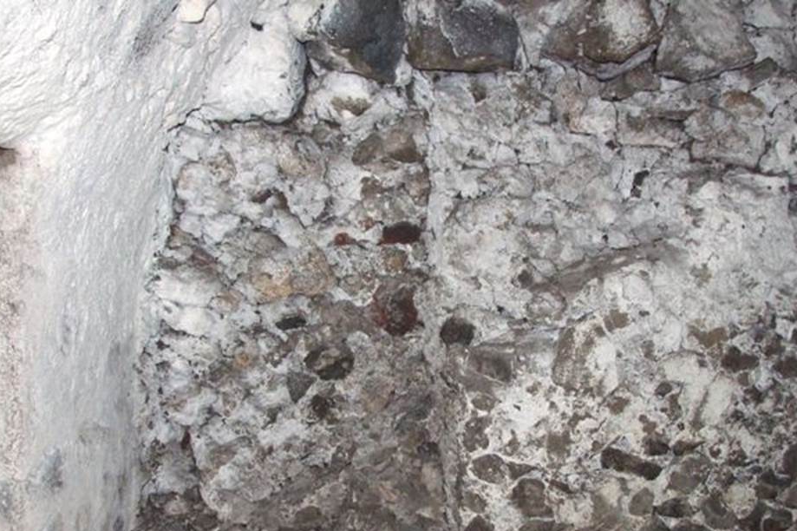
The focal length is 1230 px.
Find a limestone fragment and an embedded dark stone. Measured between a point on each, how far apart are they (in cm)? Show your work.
Limestone fragment: at (259, 78), depth ≈ 278.9 cm
Embedded dark stone: at (629, 464), depth ≈ 299.6 cm
Difference across the image ≈ 124.9 cm
Depth difference = 299.6 - 278.9 = 20.7 cm
Total distance = sqrt(difference across the image^2 + depth difference^2) = sqrt(124.9^2 + 20.7^2) = 126.6 cm
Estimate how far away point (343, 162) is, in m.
2.91
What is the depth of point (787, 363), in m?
2.93
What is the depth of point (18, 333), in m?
2.42
